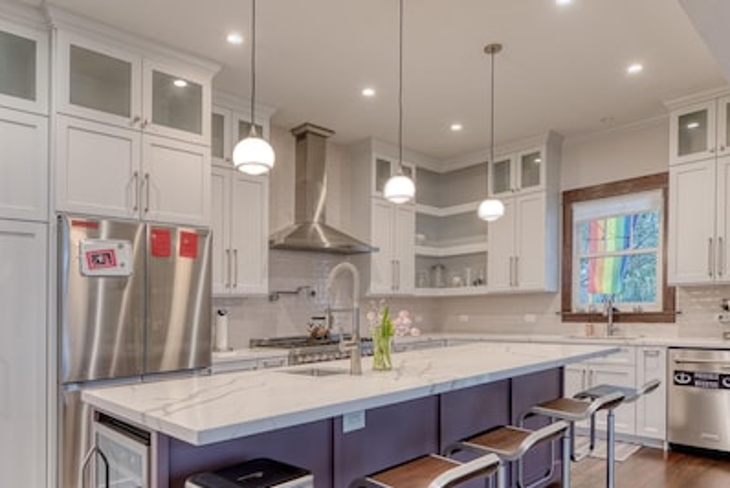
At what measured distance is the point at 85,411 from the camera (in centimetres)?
288

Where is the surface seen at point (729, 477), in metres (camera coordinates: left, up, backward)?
(-2.50, -1.61, -3.54)

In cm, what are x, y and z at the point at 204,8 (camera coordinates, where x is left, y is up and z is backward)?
(90, 131, -304)

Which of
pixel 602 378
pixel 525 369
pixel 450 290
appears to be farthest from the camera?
pixel 450 290

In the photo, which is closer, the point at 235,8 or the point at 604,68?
the point at 235,8

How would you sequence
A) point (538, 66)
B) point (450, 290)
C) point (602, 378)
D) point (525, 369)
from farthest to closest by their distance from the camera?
point (450, 290)
point (602, 378)
point (538, 66)
point (525, 369)

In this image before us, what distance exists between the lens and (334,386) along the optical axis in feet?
6.44

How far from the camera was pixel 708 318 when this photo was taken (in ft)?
14.8

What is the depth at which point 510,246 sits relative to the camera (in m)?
5.50

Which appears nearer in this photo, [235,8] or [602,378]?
[235,8]

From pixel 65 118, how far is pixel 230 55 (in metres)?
1.13

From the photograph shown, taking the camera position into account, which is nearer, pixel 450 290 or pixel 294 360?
pixel 294 360

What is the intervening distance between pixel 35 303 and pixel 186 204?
1070mm

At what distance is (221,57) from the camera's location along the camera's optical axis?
12.0 feet

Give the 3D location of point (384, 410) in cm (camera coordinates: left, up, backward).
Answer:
(-8, -72, -223)

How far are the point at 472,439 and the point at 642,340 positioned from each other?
9.09ft

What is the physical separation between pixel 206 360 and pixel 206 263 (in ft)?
2.10

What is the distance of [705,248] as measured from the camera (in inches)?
169

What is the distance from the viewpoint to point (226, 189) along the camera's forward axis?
417cm

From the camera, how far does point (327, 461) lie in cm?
201

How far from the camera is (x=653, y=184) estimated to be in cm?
491

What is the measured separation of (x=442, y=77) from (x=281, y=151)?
5.90ft

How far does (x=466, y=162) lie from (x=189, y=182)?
11.3 feet
